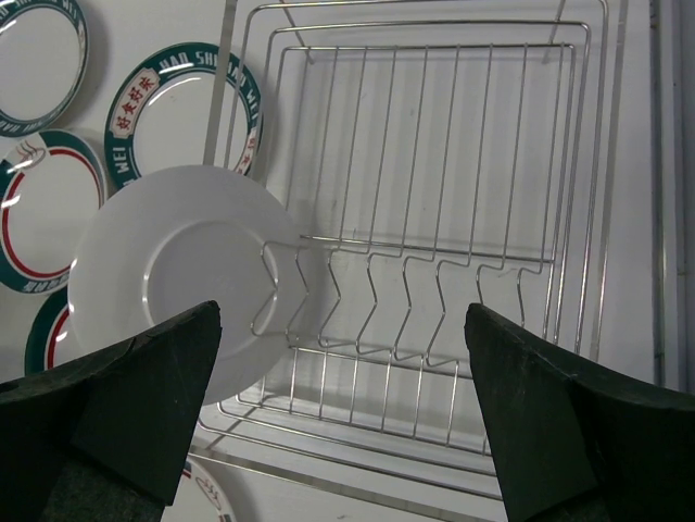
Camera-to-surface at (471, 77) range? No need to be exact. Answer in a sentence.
Along the camera's viewing axis, the surface at (471, 77) is 404 mm out.
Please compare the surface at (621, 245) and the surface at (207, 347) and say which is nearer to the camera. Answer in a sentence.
Looking at the surface at (621, 245) and the surface at (207, 347), what sits nearer the lens is the surface at (207, 347).
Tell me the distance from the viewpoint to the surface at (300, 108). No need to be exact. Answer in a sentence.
The camera is separated from the surface at (300, 108) by 446 mm.
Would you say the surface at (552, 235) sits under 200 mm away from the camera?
no
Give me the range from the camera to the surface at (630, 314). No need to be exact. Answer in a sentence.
The surface at (630, 314) lies at roughly 357 mm from the camera.
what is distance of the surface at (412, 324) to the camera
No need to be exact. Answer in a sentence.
The surface at (412, 324) has a depth from the camera of 402 mm.
